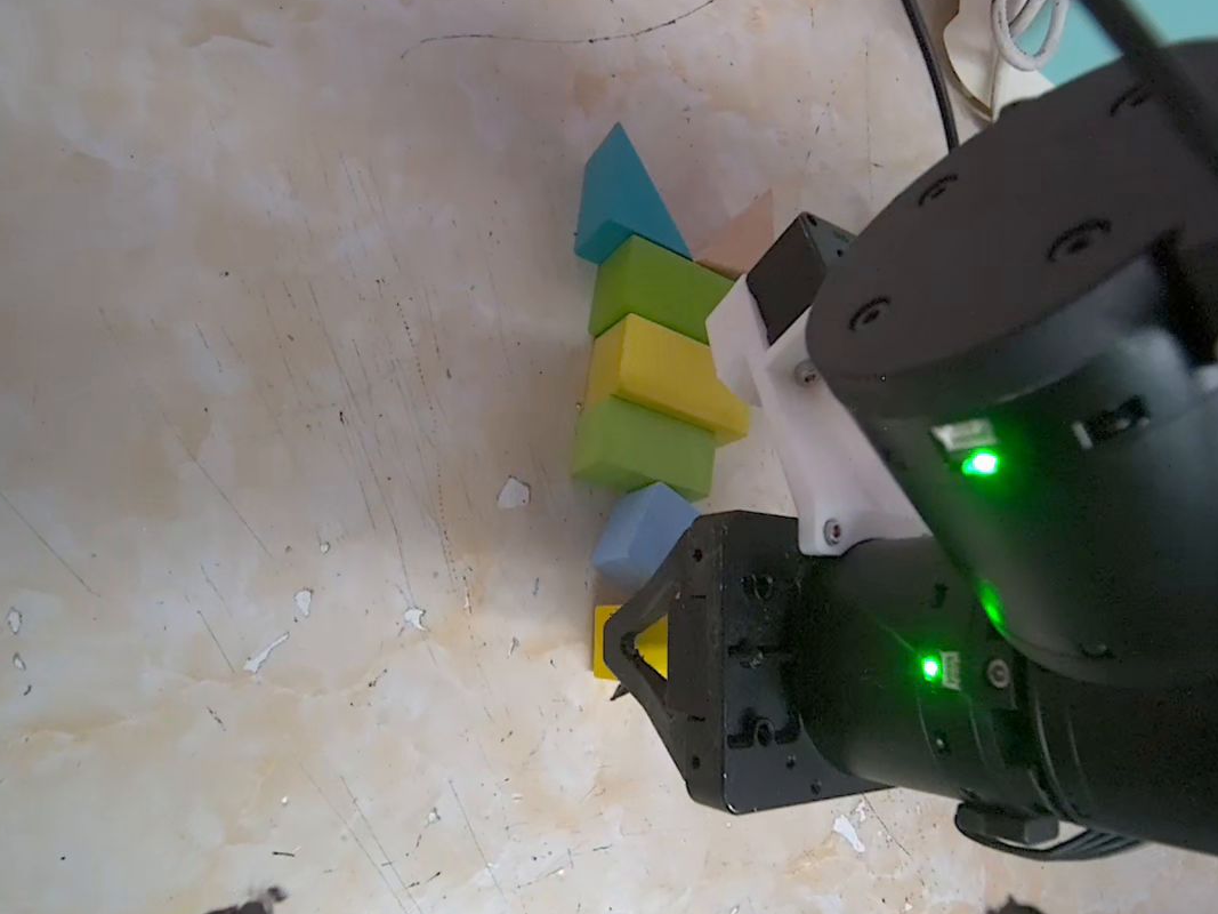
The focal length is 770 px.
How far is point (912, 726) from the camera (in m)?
0.159
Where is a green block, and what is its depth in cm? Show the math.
Position in the image: (637, 447)
Edge pixels: (576, 433), (712, 467)
Size in pixels = sqrt((712 - 576)^2 + (467 - 433)^2) = 140 px
Actual size ≈ 5.4 cm
Depth = focal length * actual size / size in pixels = 770 * 5.4 / 140 = 29.7 cm
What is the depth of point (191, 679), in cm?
22.7
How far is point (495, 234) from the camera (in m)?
0.293
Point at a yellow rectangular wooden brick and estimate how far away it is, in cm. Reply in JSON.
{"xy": [652, 366], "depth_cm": 28.5}
